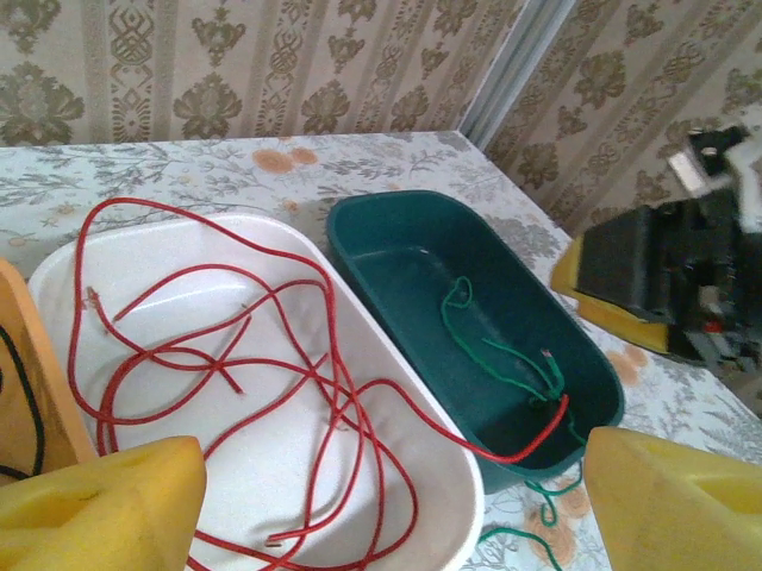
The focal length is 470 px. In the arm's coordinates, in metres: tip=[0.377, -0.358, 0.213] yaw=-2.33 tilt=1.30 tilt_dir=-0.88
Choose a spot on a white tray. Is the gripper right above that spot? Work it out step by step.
White tray: pixel (257, 470)
Where the gripper would land: below the picture
Gap right in the picture ≈ -0.007 m
Gap up in the picture ≈ 0.076 m
Picture right, in the arm's axes = (cos(yaw), sin(yaw)) = (cos(-2.33), sin(-2.33)) = (-0.688, -0.725)
Picture up, in the arm's axes = (-sin(yaw), cos(yaw)) = (0.725, -0.688)
Move = gap right × picture right + gap up × picture up = -0.007 × (-0.688, -0.725) + 0.076 × (0.725, -0.688) = (0.060, -0.047) m
Target = tip + move = (0.377, -0.358) + (0.060, -0.047) = (0.437, -0.405) m
Length of the move = √(0.060² + (-0.047)²) = 0.076 m
Lined up (within 0.02 m)? 0.076 ≥ 0.02, so no
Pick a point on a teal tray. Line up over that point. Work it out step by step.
Teal tray: pixel (403, 244)
Where the gripper would land: below the picture
Gap right in the picture ≈ 0.082 m
Gap up in the picture ≈ 0.306 m
Picture right, in the arm's axes = (cos(yaw), sin(yaw)) = (cos(-2.33), sin(-2.33)) = (-0.688, -0.725)
Picture up, in the arm's axes = (-sin(yaw), cos(yaw)) = (0.725, -0.688)
Move = gap right × picture right + gap up × picture up = 0.082 × (-0.688, -0.725) + 0.306 × (0.725, -0.688) = (0.165, -0.270) m
Target = tip + move = (0.377, -0.358) + (0.165, -0.270) = (0.542, -0.628) m
Length of the move = √(0.165² + (-0.270)²) = 0.316 m
Already lined up (within 0.02 m)? 0.316 ≥ 0.02, so no
